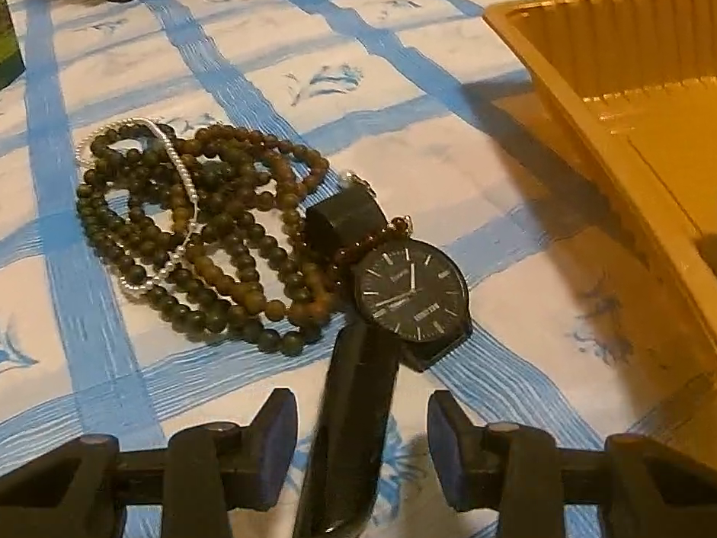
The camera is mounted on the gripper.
What is the longest measurement of the black wristwatch at (402, 283) (cm)? Answer: It comes to about 7.5 cm.
Which one is deeper in the image, the black wristwatch at (402, 283) or the orange plastic tray? Answer: The orange plastic tray.
Quick check: how far is the orange plastic tray at (682, 87) from the black wristwatch at (402, 283) (cm)? Answer: Just about 26.4 cm.
